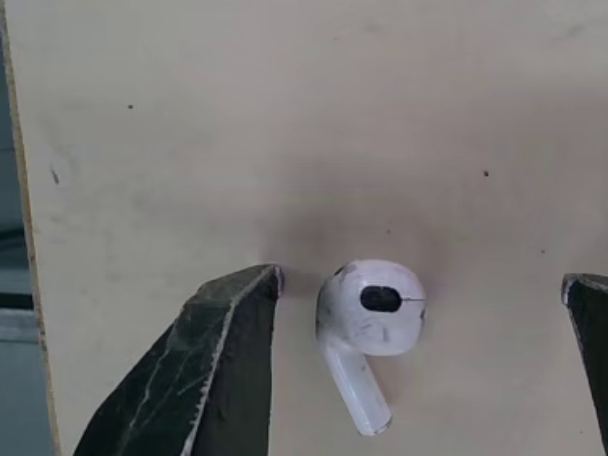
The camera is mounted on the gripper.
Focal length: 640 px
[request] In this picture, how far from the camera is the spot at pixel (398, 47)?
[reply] 9.9 cm
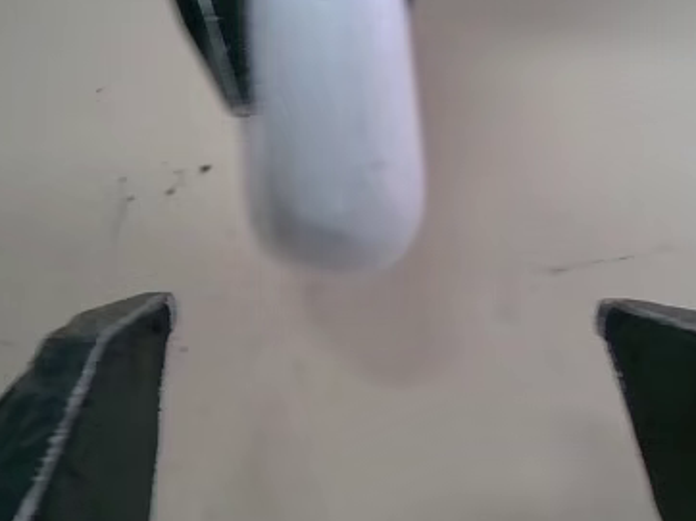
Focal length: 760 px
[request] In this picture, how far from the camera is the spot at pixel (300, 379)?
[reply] 14.9 cm
